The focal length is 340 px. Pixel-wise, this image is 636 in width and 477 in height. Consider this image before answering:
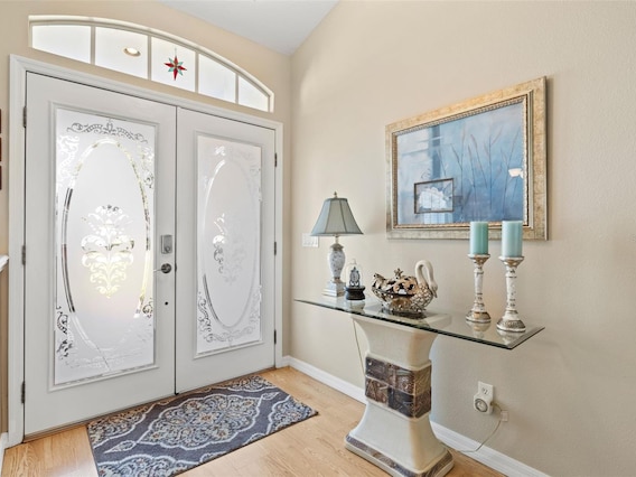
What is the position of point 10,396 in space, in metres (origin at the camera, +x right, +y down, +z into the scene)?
(-1.74, 0.90, 1.87)

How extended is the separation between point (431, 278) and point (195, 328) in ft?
5.92

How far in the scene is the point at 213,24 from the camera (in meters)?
2.66

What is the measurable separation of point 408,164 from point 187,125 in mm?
1645

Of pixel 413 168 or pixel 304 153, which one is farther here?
pixel 304 153

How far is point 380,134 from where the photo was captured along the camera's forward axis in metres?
2.34

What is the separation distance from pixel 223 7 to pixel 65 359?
2689mm

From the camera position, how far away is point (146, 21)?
2349 mm

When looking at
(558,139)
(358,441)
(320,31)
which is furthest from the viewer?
(320,31)

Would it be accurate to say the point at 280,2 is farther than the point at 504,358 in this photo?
Yes

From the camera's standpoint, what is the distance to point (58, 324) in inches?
80.6

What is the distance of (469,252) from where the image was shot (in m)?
1.69

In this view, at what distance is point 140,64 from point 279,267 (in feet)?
6.16

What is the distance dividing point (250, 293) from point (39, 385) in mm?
1460

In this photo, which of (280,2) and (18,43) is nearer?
(18,43)

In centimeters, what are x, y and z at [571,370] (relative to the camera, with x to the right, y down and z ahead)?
(114, 59, 153)

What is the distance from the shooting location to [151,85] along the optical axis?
2374 mm

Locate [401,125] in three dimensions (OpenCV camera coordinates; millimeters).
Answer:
(535, -723, 2170)

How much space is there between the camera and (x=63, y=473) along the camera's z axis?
168 cm

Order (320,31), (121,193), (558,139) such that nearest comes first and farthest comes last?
(558,139) → (121,193) → (320,31)

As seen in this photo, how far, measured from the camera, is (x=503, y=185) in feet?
5.64

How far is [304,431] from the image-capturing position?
2.07 m

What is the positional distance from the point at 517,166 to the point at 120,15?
265 cm
